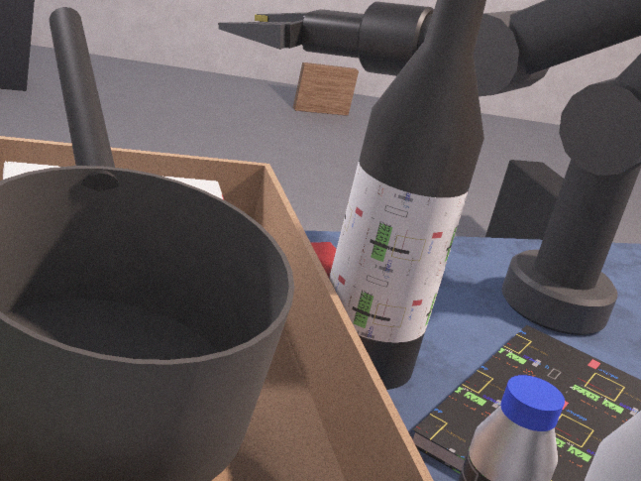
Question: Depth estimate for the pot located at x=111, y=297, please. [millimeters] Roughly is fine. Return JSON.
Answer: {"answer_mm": 582}

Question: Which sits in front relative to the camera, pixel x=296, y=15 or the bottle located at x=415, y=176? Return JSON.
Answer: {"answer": "bottle located at x=415, y=176"}

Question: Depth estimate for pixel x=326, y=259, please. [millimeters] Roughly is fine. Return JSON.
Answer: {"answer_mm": 808}

